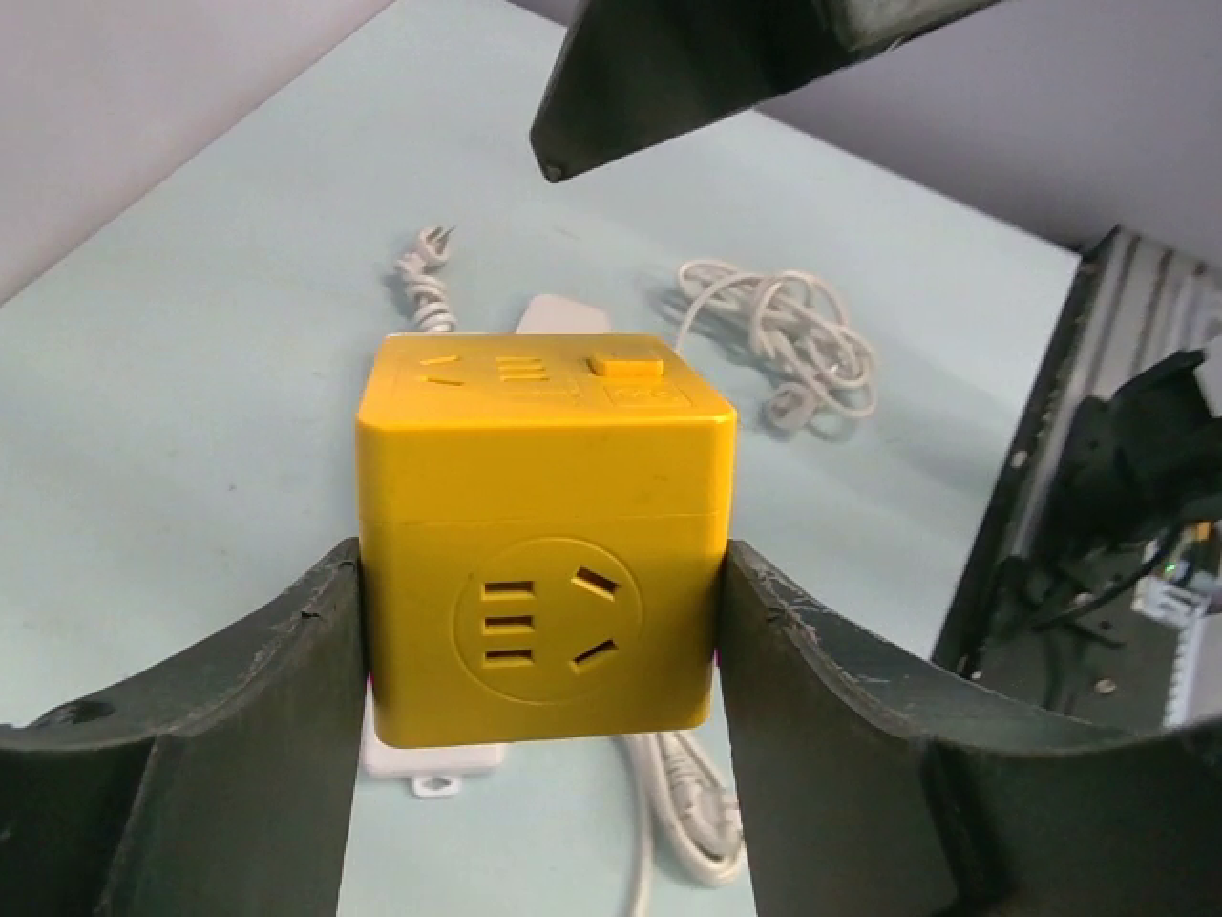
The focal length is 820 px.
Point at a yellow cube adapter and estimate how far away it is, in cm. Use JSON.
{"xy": [543, 440], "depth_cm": 12.2}
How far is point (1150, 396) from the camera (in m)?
0.498
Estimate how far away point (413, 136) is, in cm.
73.9
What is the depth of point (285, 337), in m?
0.621
